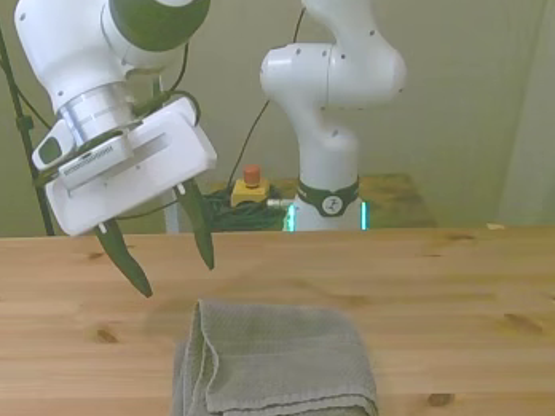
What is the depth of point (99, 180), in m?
0.699
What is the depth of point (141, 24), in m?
0.610
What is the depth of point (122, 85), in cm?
67.7
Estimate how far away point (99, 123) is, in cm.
65.8
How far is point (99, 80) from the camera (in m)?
0.658
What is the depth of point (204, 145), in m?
0.670
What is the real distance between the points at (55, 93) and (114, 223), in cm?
15.4
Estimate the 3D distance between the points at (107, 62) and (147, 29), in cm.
8.1
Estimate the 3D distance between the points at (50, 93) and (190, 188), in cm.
18.0
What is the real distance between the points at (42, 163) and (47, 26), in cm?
14.2
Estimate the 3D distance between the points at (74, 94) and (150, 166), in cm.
10.7
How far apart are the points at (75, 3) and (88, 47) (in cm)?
4.7
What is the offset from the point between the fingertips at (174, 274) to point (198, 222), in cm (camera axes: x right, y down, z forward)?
2.9, -5.8, -2.6
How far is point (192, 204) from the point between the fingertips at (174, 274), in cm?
8.7
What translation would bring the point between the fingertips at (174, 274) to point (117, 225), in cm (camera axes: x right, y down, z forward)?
-6.7, -5.7, 0.6
